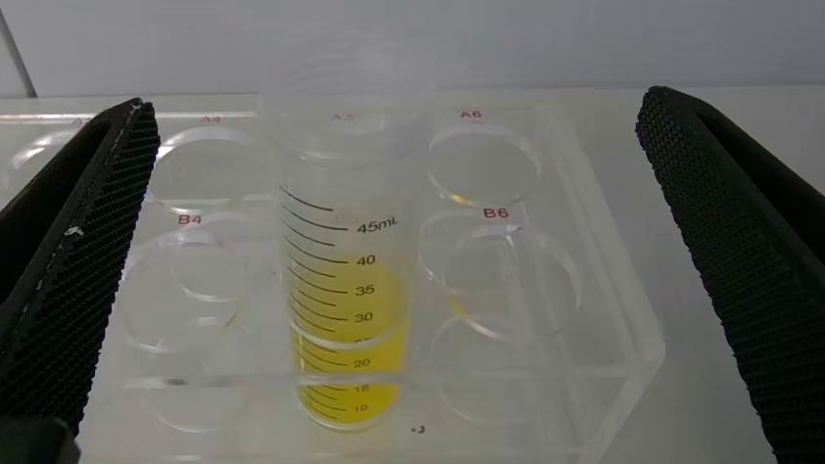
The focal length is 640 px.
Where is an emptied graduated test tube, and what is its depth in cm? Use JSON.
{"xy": [346, 105], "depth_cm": 30.3}
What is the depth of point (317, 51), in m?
0.290
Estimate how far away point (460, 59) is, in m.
0.295
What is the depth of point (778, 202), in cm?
9.4
